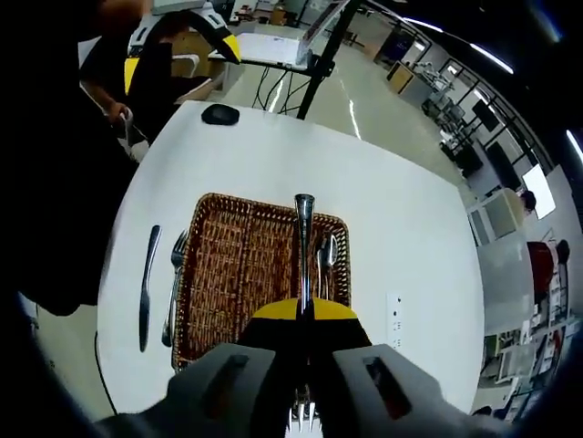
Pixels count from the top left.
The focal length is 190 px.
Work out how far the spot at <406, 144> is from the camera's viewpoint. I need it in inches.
95.7in
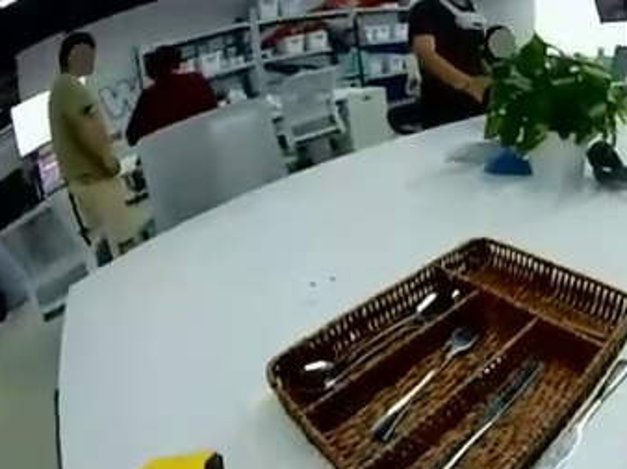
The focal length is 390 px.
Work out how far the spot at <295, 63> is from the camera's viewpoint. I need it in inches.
191.5in
